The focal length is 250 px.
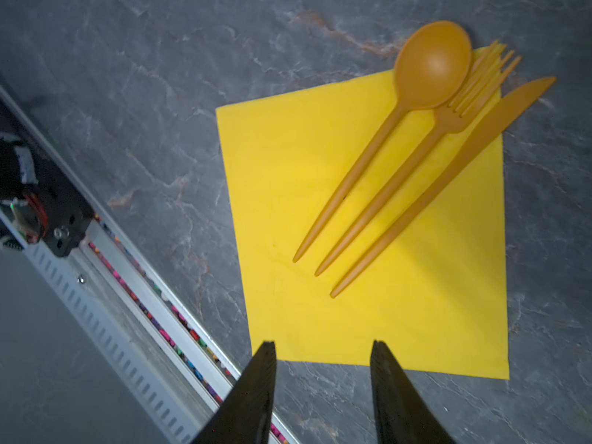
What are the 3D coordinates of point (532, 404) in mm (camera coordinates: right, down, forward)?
(162, 117, 157)

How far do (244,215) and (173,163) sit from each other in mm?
84

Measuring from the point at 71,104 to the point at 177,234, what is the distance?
167mm

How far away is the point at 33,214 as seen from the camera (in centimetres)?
29.9

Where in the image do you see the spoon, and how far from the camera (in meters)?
(432,65), 0.136 meters

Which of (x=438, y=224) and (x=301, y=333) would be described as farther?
(x=301, y=333)

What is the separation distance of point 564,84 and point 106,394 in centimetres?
49.2

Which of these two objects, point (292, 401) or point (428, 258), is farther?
point (292, 401)

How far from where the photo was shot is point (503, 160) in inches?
5.61

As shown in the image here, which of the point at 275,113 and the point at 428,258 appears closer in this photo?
the point at 428,258

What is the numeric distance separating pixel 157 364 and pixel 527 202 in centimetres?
35.4

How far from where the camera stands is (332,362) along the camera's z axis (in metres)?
0.207

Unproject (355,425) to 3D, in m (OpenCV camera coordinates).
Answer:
(0.051, 0.159, 0.209)

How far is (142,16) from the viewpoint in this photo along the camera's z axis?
0.224 m

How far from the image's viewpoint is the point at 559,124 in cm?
12.9

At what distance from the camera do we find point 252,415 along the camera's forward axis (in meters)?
0.078

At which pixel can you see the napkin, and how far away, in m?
(347,307), 0.194 m

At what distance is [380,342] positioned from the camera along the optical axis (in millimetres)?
89

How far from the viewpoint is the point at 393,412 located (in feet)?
0.209
